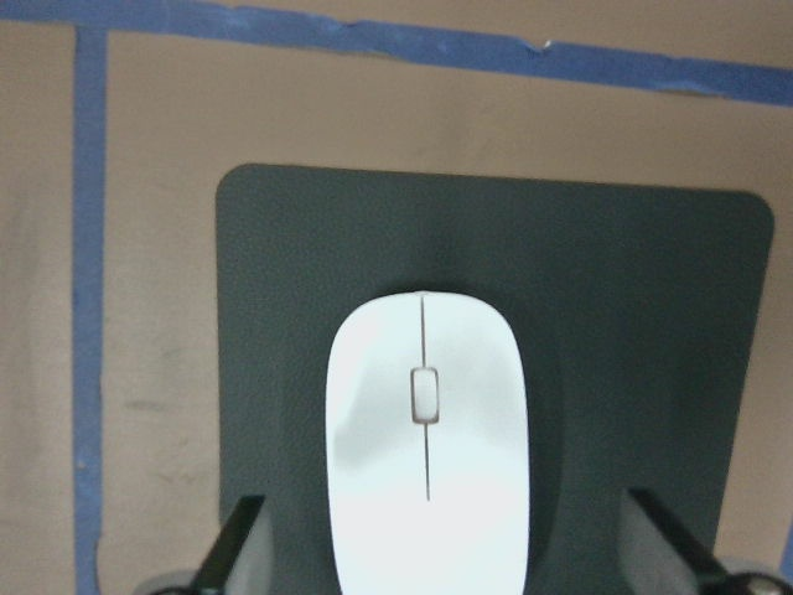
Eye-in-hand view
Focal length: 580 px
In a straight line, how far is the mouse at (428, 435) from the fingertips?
0.019 meters
